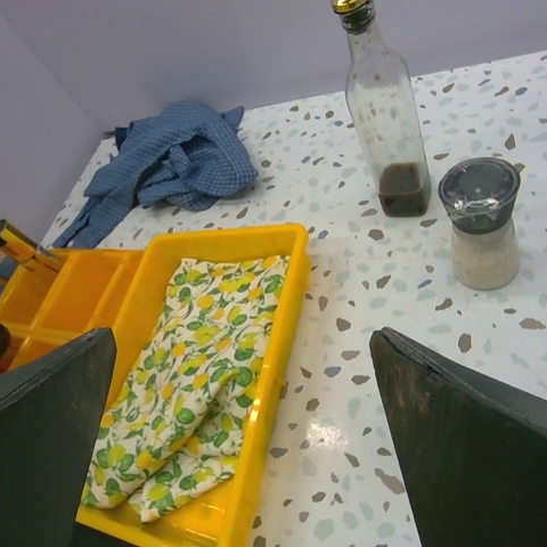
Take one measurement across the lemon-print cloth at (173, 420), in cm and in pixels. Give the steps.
Actual size ≈ 33.1 cm
Opposite edges: (148, 519), (215, 263)
Size in pixels = √((215 − 148)² + (519 − 263)²) = 265 px
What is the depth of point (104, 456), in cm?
50.5
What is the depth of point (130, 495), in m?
0.506
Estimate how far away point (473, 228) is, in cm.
38.9
